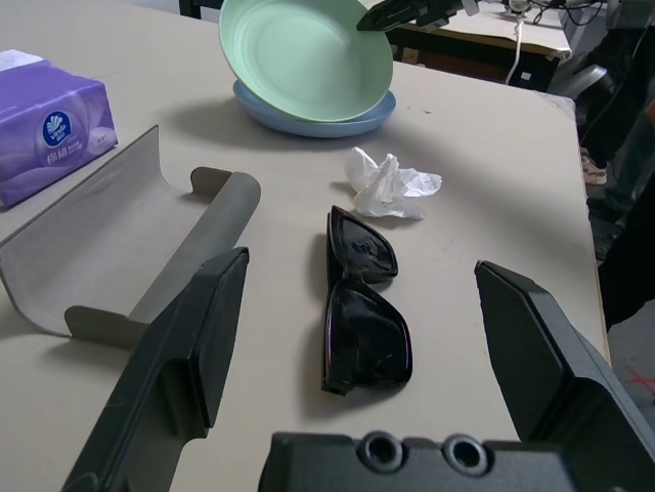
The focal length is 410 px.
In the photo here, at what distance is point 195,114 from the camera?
17.83 inches

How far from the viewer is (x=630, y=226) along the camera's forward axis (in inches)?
35.95

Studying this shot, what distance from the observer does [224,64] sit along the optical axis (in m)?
0.601

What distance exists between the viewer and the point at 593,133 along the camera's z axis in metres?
1.621

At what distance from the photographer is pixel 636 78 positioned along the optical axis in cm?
135.1

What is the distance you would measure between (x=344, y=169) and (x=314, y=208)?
0.254 ft

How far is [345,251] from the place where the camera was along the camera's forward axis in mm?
273

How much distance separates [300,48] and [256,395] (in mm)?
383

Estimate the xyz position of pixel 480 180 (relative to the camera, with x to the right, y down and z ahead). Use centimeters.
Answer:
(15.6, -7.0, 41.2)

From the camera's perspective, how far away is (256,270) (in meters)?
0.277

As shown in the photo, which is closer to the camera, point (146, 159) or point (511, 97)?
point (146, 159)

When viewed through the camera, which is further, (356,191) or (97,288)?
(356,191)

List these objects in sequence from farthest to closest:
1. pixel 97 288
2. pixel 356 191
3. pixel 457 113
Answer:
1. pixel 457 113
2. pixel 356 191
3. pixel 97 288

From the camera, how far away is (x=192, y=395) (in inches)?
3.29

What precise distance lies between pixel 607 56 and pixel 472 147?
1.161 metres

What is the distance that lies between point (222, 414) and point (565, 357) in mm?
167

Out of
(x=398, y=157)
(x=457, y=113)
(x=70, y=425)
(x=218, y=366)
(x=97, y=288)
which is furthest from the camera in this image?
(x=457, y=113)

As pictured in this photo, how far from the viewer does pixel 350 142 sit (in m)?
0.445

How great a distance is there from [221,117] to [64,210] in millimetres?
268

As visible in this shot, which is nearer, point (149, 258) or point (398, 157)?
point (149, 258)

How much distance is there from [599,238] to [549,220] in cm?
156.9

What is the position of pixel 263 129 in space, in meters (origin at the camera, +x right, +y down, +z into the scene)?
(-0.071, -0.133, 0.445)

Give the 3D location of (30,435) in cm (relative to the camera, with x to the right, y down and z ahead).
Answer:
(-13.6, 8.4, 18.2)
